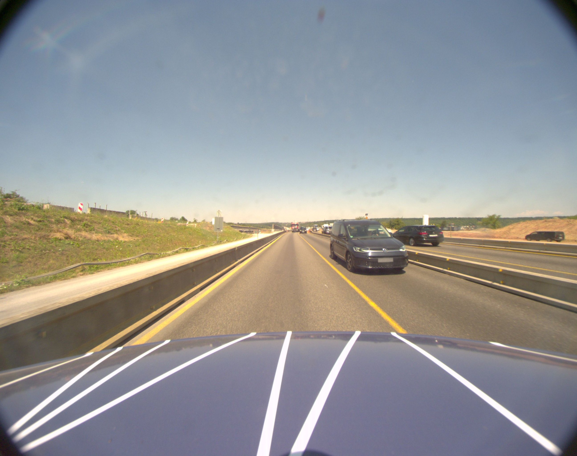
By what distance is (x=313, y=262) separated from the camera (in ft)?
31.6

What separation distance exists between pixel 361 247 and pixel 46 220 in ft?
63.6

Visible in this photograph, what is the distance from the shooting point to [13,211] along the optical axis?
39.8ft

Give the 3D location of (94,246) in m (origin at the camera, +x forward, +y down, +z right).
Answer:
(13.43, 1.05, -12.93)

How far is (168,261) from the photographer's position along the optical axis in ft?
37.6

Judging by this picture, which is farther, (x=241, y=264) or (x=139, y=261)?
(x=139, y=261)

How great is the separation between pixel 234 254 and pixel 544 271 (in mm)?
10879

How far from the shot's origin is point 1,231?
1062 cm

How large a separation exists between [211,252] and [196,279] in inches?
437

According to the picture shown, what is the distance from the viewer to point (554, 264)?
755 cm

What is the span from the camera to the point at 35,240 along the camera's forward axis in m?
11.1

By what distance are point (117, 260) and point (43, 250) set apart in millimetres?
3065

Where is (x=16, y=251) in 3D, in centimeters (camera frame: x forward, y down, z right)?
(966, 102, -1302)

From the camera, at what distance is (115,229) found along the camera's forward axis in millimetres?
17858

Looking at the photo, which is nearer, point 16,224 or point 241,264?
point 241,264

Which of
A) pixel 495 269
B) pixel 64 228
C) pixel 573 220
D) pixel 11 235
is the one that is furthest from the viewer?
pixel 573 220

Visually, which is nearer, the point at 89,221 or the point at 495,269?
the point at 495,269

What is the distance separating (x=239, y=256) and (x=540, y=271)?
10.8m

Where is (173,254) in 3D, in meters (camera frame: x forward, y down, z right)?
(14.75, 1.76, -8.45)

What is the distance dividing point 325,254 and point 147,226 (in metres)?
21.2

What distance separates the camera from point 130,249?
14836 mm

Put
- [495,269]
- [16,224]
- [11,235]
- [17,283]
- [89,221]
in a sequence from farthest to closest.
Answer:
[89,221], [16,224], [11,235], [17,283], [495,269]

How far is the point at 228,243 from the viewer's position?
2644 centimetres
